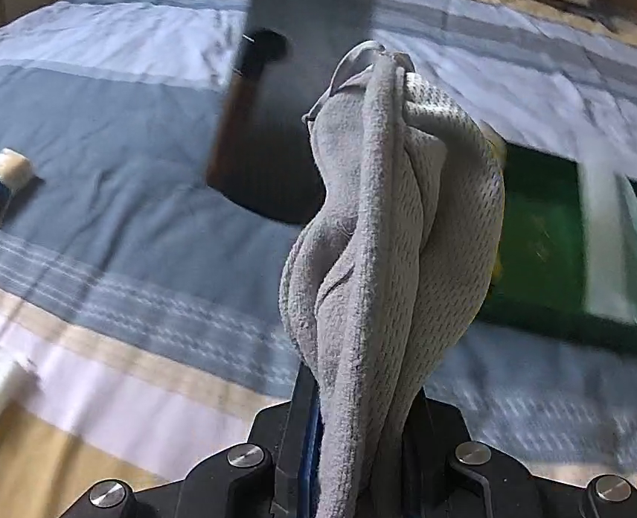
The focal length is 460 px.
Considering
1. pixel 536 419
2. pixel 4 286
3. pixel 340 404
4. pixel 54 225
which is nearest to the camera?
pixel 340 404

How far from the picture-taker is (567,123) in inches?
23.37

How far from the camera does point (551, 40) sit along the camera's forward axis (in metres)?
0.87

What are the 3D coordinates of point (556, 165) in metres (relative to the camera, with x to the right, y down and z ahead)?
(0.275, -0.109, 0.480)

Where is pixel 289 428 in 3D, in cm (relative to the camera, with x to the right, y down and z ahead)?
(-0.6, 3.2, 8.3)

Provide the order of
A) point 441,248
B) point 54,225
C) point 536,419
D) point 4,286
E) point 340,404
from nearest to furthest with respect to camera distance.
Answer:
point 340,404, point 441,248, point 536,419, point 4,286, point 54,225

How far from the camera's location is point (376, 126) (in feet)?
0.32

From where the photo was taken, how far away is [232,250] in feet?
1.28

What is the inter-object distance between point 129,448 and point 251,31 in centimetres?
31.0

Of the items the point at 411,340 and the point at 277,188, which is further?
the point at 277,188

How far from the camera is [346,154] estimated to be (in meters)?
0.11

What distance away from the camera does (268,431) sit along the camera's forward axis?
0.09 m

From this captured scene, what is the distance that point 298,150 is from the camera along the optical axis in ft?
1.28

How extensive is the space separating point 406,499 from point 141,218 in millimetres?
388

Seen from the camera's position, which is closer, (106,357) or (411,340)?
(411,340)

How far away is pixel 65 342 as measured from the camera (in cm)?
31.7

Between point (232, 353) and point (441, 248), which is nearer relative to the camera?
point (441, 248)

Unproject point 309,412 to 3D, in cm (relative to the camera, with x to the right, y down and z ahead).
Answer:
(-0.2, 3.0, 8.8)

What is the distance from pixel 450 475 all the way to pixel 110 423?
0.904 feet

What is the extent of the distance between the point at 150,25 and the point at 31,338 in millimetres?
669

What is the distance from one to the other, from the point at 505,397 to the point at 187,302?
25.1 centimetres

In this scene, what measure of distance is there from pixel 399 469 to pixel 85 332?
312mm

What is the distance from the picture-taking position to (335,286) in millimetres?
93
